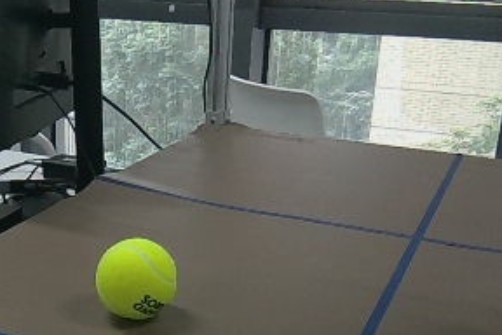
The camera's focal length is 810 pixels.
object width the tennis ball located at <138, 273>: 65 millimetres
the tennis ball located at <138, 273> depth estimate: 660 millimetres
